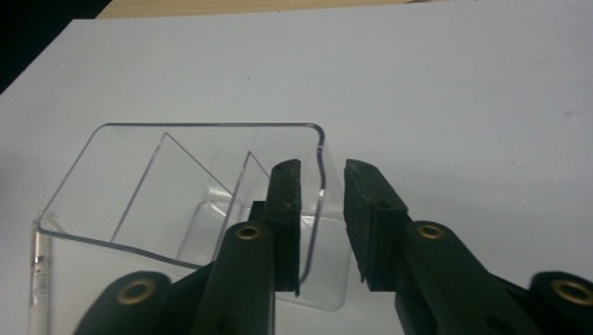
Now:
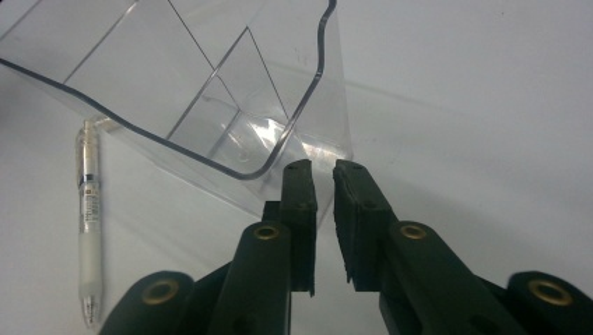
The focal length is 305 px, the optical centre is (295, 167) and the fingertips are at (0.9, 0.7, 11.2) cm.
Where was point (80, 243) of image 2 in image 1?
[29, 315]
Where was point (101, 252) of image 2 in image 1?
[47, 321]
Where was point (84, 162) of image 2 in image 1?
[37, 246]
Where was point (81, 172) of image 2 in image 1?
[34, 255]
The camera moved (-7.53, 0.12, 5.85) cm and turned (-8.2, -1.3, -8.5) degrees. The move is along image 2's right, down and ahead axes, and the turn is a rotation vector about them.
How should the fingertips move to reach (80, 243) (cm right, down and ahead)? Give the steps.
In image 1: (29, 315)
Lens distortion: small
Corrected for the turn = (29, 315) rotated by (8.2, 1.3, 8.5) degrees = (38, 225)
Parallax in x = 38 - 80 = -42 px
Pixels from centre = 38 - 295 = -257 px
Depth = (focal length * move right - pixels from centre * move ahead) / parallax = (305 * (-7.53) - (-257) * 5.85) / (-42) = (-2296.65 - (-1503.45)) / (-42) = -793.2 / (-42) = 18.9 cm
Right of the camera ~ -13.5 cm
Down from the camera ~ 4.8 cm
From the fingertips = (right, down, depth) - fingertips = (-13.5, 4.8, 18.9) - (0.9, 0.7, 11.2) = (-14.4, 4.1, 7.7) cm
Is that point where the fingertips would close? no
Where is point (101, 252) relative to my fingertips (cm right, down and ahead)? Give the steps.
In image 1: (47, 321)
Lens distortion: small
Corrected for the turn = (47, 321) rotated by (8.2, 1.3, 8.5) degrees = (55, 233)
Parallax in x = 55 - 101 = -46 px
Pixels from centre = 55 - 295 = -240 px
Depth = (focal length * move right - pixels from centre * move ahead) / parallax = (305 * (-7.53) - (-240) * 5.85) / (-46) = (-2296.65 - (-1404)) / (-46) = -892.65 / (-46) = 19.4 cm
Right of the camera ~ -12.5 cm
Down from the camera ~ 5.5 cm
From the fingertips = (right, down, depth) - fingertips = (-12.5, 5.5, 19.4) - (0.9, 0.7, 11.2) = (-13.4, 4.8, 8.2) cm
Is that point where the fingertips would close? no
